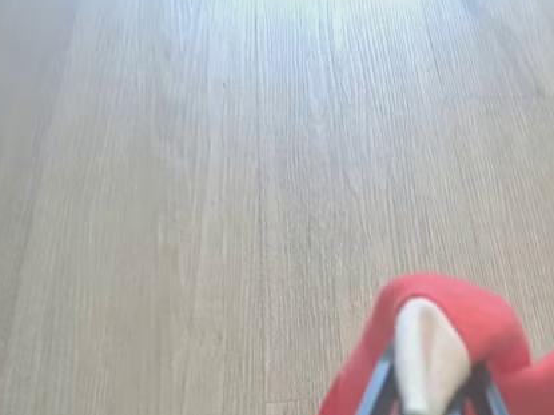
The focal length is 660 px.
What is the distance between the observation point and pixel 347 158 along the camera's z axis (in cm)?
62.9

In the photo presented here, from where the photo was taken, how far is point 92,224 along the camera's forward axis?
613 millimetres

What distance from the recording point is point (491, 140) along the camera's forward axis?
0.623 metres

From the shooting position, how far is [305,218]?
23.28 inches

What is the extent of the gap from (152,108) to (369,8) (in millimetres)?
265

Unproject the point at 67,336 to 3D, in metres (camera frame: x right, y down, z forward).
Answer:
(-0.157, 0.101, 0.548)

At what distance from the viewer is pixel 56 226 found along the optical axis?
24.21 inches

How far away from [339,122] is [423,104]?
88 mm

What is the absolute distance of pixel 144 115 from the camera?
0.688 meters

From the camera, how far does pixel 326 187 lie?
2.000 ft

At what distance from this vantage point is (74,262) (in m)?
0.590

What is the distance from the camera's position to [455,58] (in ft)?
2.297

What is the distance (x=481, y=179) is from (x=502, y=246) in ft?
0.254

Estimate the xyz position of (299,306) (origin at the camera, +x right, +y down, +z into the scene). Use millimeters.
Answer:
(17, 80, 538)

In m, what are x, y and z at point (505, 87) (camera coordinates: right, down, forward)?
(0.236, -0.130, 0.668)
